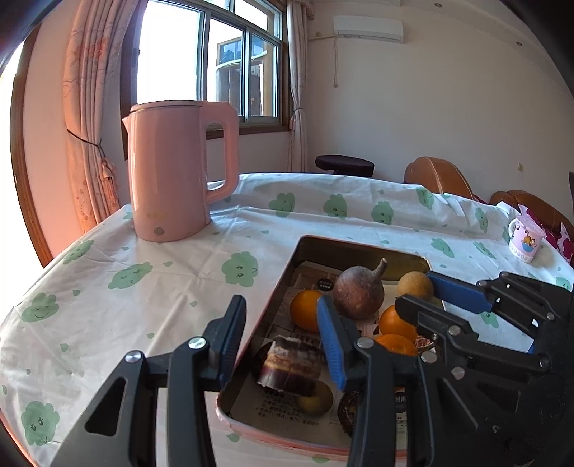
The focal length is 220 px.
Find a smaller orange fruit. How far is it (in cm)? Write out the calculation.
Position in the image: (304, 305)
Edge pixels: (303, 329), (306, 289)
Size in the image = √((306 − 303)² + (329 − 289)²) = 40 px
Real size ≈ 3.4 cm
Distance from the camera = focal length × real size ÷ size in the image = 220 × 3.4 ÷ 40 = 18.7 cm
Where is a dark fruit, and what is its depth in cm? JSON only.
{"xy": [357, 292], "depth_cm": 17.7}
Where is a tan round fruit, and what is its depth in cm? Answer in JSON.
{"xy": [415, 284], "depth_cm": 12.2}
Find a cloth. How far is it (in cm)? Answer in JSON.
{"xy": [116, 294], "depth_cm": 20.5}
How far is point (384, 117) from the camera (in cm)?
190.8
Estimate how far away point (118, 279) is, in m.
0.23
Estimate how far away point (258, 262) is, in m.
0.27
